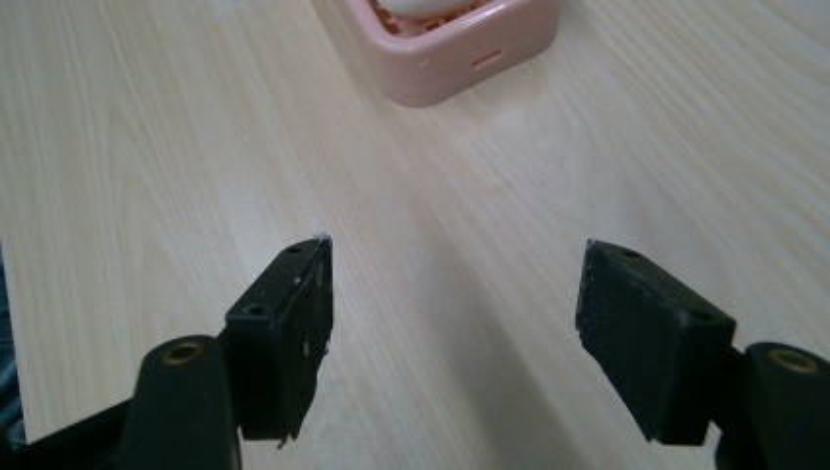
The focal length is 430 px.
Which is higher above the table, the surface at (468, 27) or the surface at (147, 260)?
surface at (468, 27)

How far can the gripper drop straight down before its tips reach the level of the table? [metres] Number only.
0.052

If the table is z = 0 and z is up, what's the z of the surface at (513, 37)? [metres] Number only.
0.016

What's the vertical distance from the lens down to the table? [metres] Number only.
0.161

